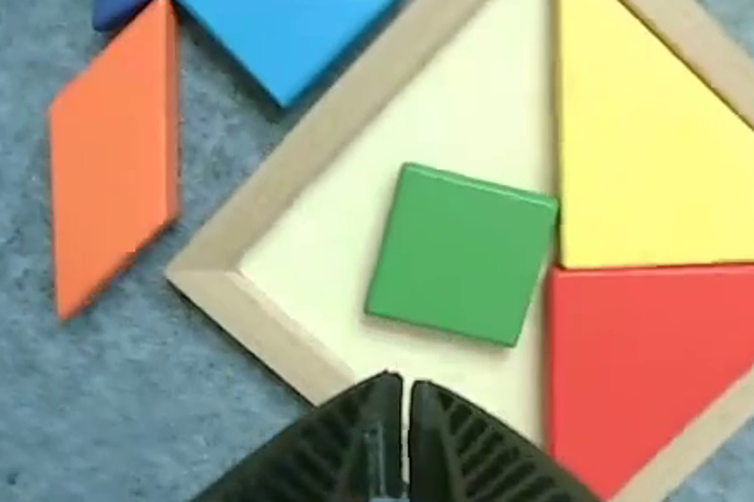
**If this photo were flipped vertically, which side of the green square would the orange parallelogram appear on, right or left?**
left

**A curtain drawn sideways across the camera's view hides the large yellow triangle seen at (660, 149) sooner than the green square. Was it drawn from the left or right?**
right

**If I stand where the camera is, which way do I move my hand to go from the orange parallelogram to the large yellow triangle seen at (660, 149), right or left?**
right

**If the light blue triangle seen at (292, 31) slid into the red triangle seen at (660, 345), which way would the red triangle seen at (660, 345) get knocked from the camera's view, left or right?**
right

